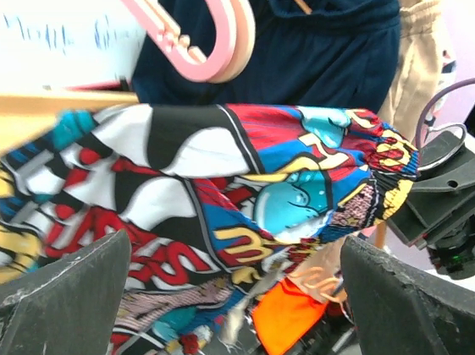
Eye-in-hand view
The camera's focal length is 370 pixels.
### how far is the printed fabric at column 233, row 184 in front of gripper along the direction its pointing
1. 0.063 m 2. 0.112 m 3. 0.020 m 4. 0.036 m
1.

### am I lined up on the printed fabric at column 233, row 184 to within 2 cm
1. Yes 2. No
2.

